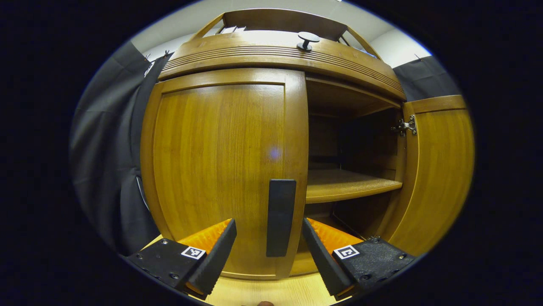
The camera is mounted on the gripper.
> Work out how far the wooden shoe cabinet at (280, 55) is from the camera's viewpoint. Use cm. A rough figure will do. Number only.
16
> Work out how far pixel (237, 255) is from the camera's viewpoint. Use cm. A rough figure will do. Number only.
18
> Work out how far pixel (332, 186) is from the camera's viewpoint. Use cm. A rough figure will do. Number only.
27
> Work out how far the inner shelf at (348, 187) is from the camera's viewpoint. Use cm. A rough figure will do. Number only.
25
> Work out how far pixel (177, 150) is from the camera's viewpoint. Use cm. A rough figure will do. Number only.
16
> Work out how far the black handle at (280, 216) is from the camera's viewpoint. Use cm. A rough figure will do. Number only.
15
